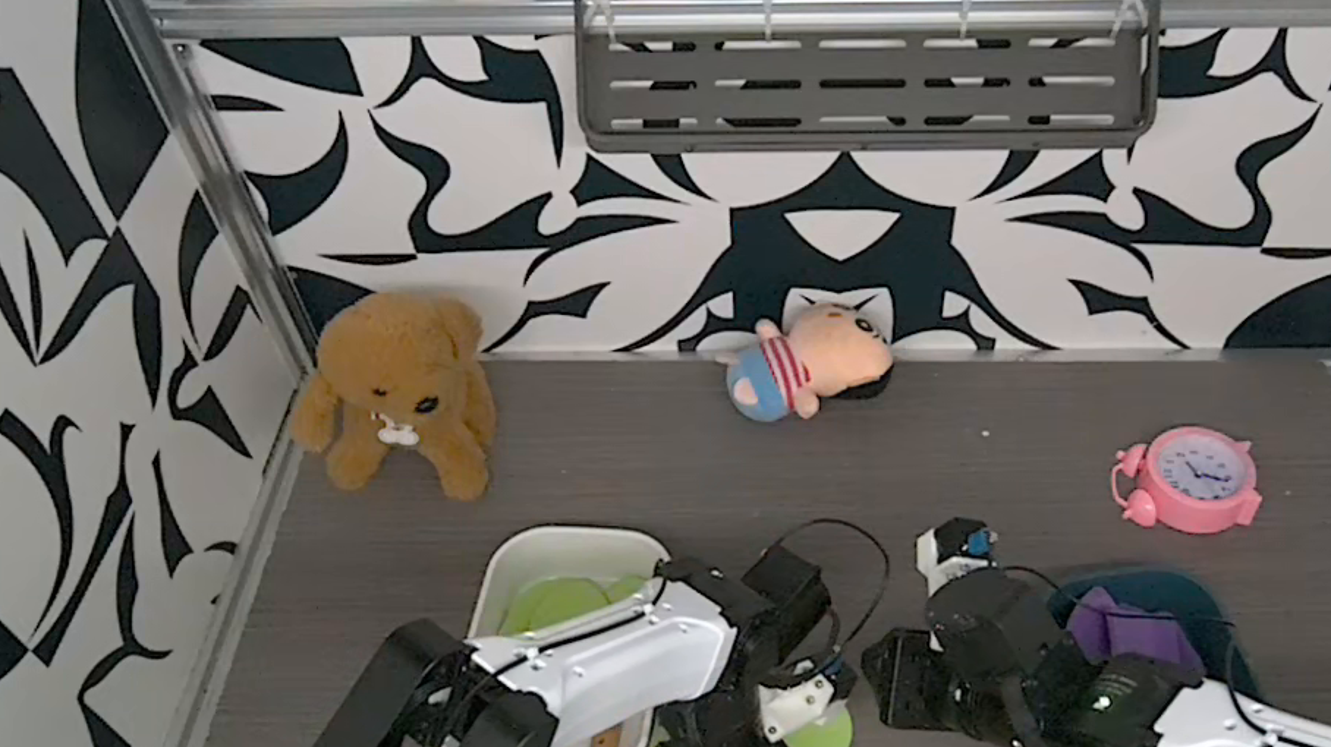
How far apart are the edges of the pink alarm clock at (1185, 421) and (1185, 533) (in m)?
0.11
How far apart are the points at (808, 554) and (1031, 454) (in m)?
0.43
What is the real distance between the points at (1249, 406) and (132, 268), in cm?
110.5
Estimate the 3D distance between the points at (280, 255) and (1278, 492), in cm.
105.3
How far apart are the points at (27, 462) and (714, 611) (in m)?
0.56
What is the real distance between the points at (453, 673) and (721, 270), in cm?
73.4
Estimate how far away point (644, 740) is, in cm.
58.5
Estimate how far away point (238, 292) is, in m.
1.14
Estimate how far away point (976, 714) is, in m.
0.70
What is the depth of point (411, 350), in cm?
97.9
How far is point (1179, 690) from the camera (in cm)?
60.5
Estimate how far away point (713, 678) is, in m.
0.67
